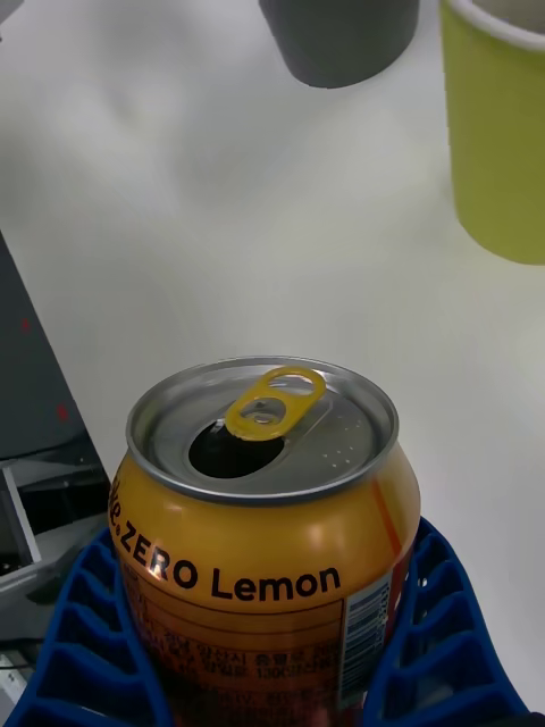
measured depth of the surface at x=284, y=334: 456 mm
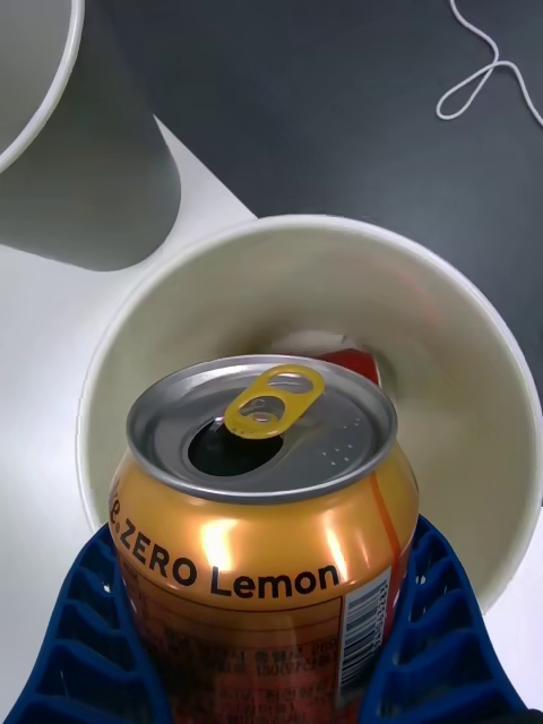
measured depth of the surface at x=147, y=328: 235 mm
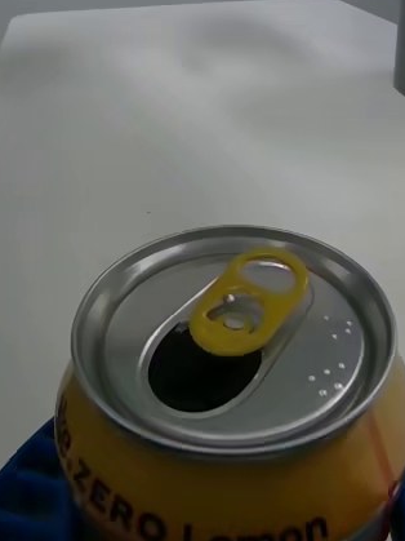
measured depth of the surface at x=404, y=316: 263 mm
